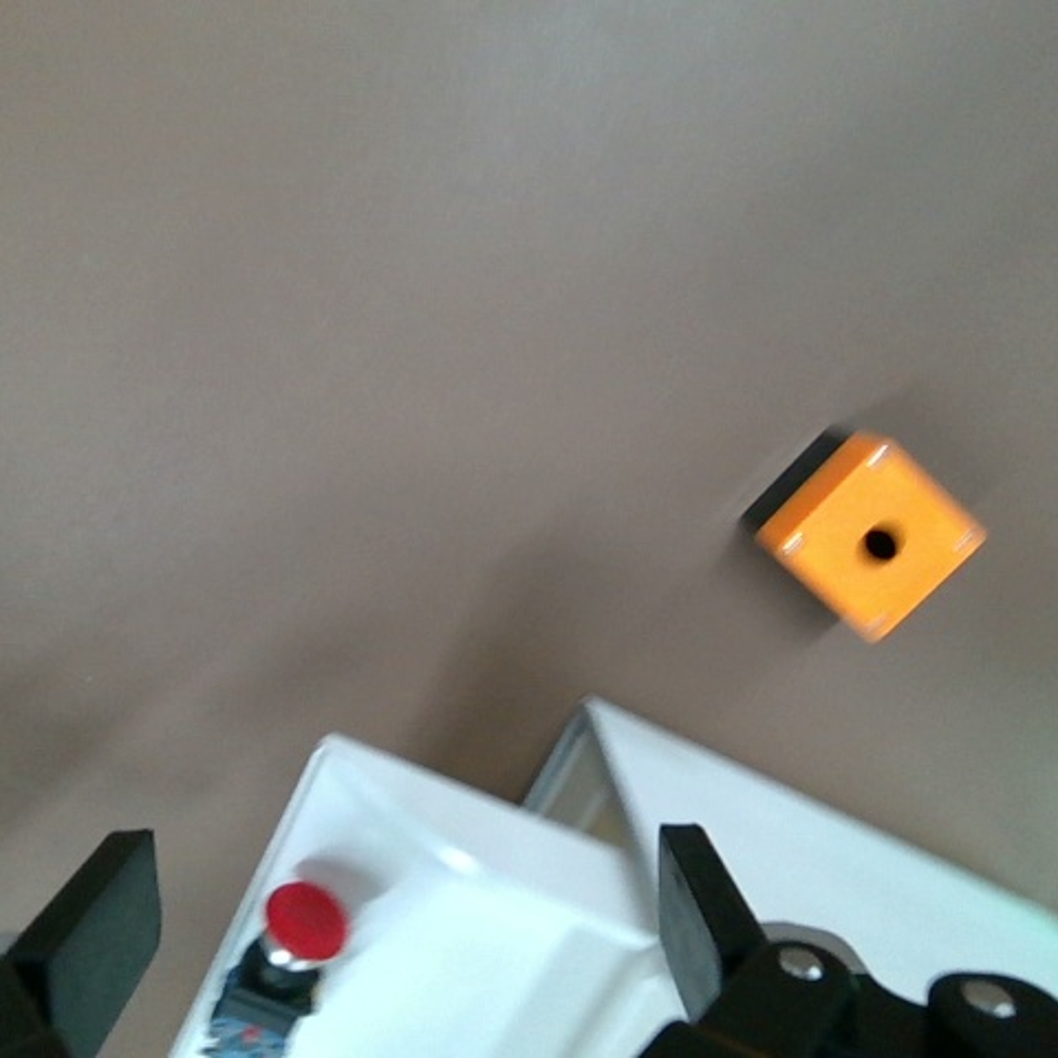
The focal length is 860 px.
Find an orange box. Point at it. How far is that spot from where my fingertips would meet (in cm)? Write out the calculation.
Where the fingertips would meet: pixel (407, 843), depth ≈ 16.4 cm
Orange box: pixel (867, 530), depth ≈ 42.9 cm
Forward = object depth − fingertip depth = 42.9 − 16.4 = 26.5 cm
Right of the fingertips ≈ 21.5 cm
Down from the fingertips ≈ -6.1 cm
Straight-line distance = √(forward² + right² + down²) = √(26.5² + 21.5² + (-6.1)²) = 34.7 cm
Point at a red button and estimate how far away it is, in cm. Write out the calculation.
Location: (305, 915)
Opposite edges: (265, 921), (347, 921)
Size in the image = 347 − 265 = 82 px
Real size ≈ 3.4 cm
Depth = focal length × real size / size in the image = 860 × 3.4 / 82 = 35.7 cm
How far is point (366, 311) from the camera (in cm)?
45.9
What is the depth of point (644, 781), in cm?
42.8
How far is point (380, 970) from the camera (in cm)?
37.6
